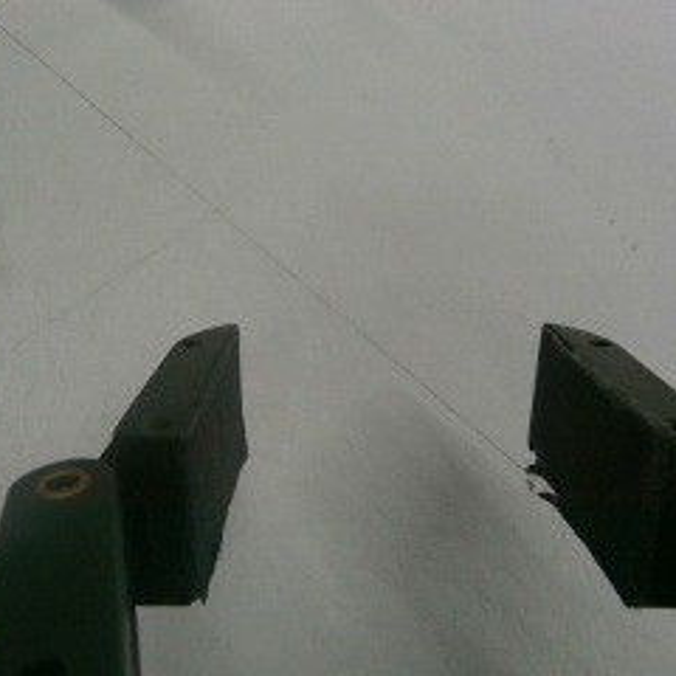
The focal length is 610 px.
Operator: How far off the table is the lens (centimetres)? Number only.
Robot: 12
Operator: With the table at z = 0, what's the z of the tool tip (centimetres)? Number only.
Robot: 2
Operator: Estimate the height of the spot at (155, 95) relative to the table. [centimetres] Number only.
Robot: 0
